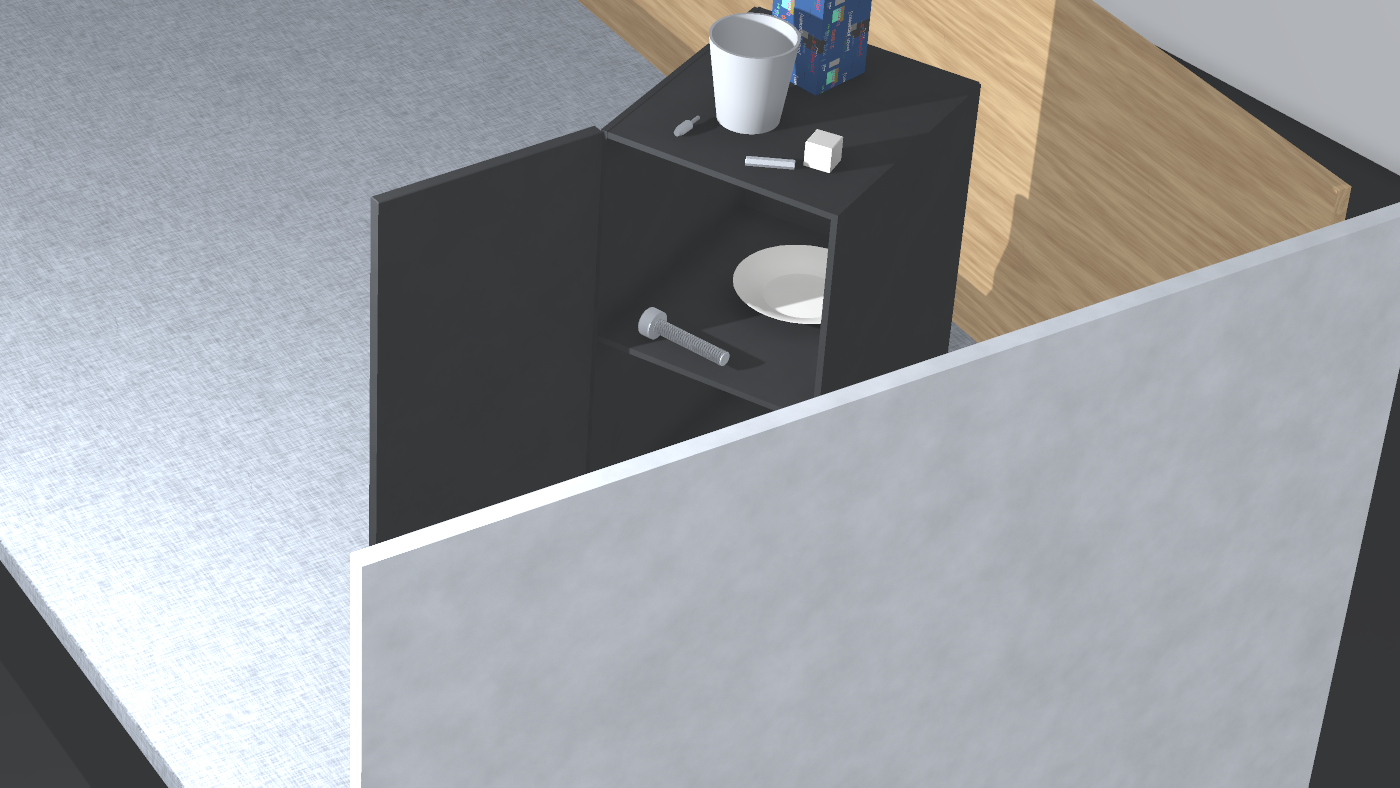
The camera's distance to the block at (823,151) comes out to 11 feet.
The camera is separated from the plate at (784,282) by 12 feet.
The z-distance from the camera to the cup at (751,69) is 11 feet.
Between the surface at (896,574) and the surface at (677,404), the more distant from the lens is the surface at (677,404).
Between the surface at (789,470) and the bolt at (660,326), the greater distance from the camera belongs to the bolt at (660,326).
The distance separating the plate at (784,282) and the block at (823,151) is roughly 1 foot.
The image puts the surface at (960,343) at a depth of 13 feet.
